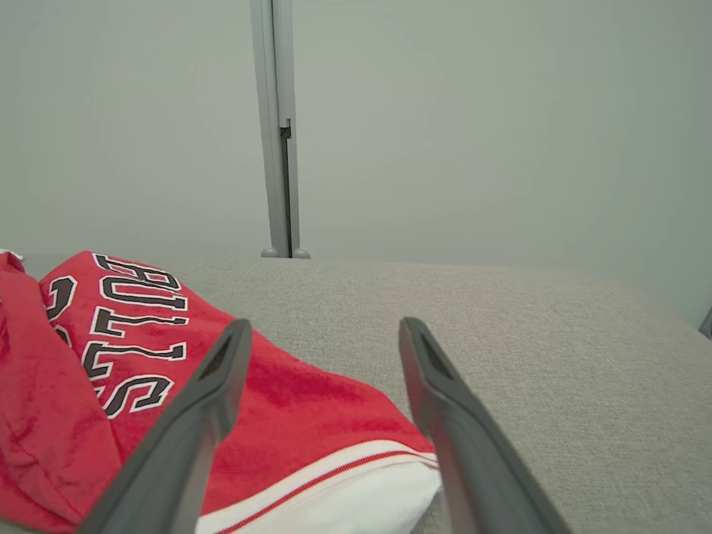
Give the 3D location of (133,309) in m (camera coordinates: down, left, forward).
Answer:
(0.030, 0.157, 0.242)

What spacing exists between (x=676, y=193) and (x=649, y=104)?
0.19 meters

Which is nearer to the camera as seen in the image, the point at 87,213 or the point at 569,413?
the point at 569,413

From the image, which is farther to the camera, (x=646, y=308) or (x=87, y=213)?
(x=87, y=213)

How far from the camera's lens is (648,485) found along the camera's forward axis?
0.675 ft

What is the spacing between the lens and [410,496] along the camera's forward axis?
15.0cm

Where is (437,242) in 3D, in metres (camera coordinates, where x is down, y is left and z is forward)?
(-0.051, -0.176, 0.825)

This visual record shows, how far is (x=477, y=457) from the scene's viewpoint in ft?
0.21

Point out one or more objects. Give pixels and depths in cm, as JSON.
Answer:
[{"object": "red cloth", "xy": [30, 386], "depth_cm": 18.0}]

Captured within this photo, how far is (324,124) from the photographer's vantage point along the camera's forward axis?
72.3 centimetres

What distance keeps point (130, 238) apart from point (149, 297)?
0.68 metres

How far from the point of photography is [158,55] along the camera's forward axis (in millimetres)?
665

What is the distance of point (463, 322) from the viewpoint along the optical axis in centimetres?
34.4

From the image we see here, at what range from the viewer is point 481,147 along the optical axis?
0.74m

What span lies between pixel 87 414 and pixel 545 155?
2.665 feet

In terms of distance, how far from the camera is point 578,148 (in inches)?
29.21

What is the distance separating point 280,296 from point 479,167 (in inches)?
21.57

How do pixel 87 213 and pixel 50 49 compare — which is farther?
pixel 87 213
